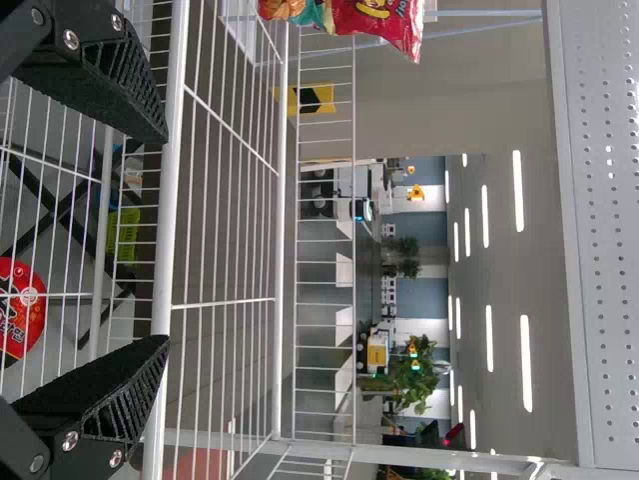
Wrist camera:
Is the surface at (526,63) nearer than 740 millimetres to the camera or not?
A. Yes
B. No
B
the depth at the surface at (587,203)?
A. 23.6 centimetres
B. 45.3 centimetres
B
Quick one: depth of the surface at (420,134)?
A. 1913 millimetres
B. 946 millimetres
A
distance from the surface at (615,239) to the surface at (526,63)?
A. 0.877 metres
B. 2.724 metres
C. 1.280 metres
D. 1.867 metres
C
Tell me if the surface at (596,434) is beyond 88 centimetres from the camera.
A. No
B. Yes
A
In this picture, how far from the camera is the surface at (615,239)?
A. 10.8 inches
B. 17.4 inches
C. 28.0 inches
B
